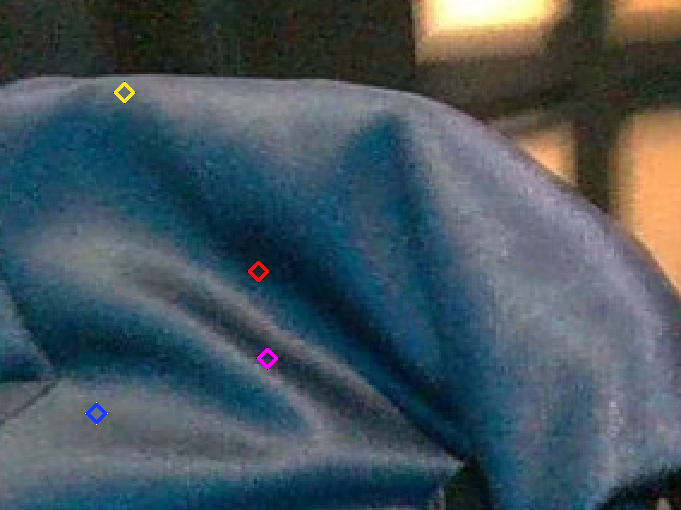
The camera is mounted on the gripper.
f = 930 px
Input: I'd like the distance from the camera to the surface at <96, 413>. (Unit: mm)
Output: Depth: 132 mm.
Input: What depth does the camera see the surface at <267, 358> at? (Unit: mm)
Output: Estimated at 128 mm.
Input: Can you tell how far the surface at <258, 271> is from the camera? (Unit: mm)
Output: 133 mm from the camera.
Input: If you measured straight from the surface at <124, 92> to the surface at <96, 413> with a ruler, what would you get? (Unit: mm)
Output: ~48 mm
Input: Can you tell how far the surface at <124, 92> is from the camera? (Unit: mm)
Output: Somewhere near 146 mm.
